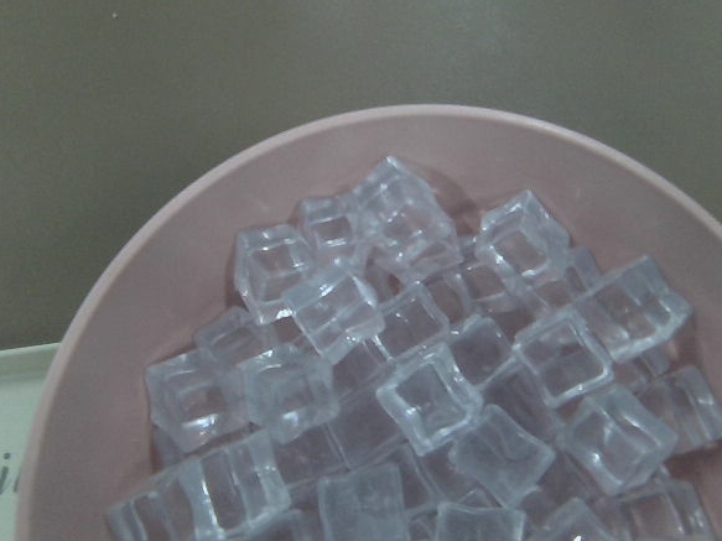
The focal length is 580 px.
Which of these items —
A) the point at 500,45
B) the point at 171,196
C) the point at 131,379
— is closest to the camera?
the point at 131,379

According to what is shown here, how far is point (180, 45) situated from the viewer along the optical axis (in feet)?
0.926

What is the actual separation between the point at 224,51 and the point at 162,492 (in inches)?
8.26

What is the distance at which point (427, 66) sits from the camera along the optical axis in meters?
0.285

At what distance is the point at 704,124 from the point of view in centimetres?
28.3

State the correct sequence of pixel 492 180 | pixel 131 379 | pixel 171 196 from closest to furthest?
pixel 131 379 < pixel 492 180 < pixel 171 196

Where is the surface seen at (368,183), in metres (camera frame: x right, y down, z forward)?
(0.002, -0.027, 0.181)

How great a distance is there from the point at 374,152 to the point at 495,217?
0.154ft

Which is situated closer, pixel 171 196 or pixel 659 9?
pixel 171 196

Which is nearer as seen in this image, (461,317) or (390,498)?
(390,498)

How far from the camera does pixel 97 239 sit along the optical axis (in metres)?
0.252

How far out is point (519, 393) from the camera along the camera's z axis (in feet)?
0.601

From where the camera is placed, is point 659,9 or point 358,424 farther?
point 659,9

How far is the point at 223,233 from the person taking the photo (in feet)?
0.557

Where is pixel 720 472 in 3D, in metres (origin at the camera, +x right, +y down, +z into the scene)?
(0.110, 0.062, 0.177)

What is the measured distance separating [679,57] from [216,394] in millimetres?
280

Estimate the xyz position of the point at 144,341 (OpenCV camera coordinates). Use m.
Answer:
(-0.062, 0.020, 0.164)

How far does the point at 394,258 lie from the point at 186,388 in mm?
75

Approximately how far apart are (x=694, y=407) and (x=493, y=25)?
0.208m

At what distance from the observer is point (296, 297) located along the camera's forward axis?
0.181 metres

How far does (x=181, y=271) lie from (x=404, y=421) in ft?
0.263

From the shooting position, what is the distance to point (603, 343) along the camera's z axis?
179 mm

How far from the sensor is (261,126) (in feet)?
0.891
